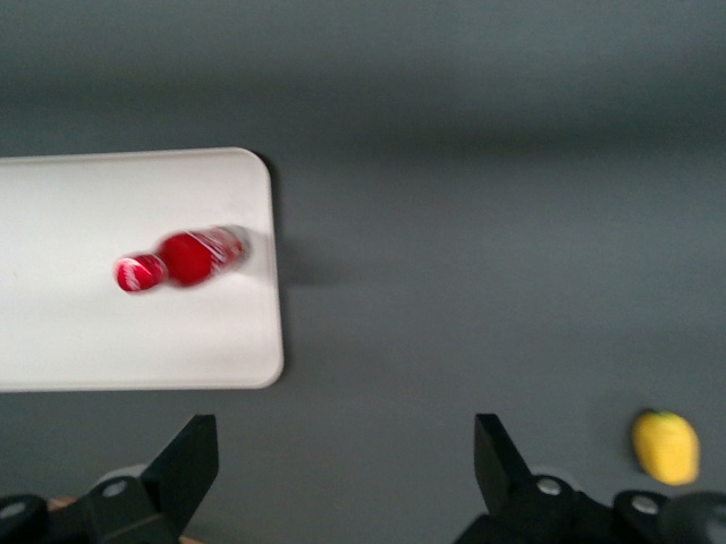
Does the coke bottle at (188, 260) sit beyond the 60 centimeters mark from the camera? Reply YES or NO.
NO.
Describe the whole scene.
A pale tray with rounded corners sits on the left of a grey surface, with a small red bottle lying on it. A yellow object that looks like a lemon or a similar fruit rests at the lower right. Black gripper parts reach in from the bottom edge.
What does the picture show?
It shows a red bottle on a whitish tray and a small yellow object on a grey surface, with dark gripper parts at the bottom.
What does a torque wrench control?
How tightly a bolt is turned
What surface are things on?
They are on a plain, dark grey surface.
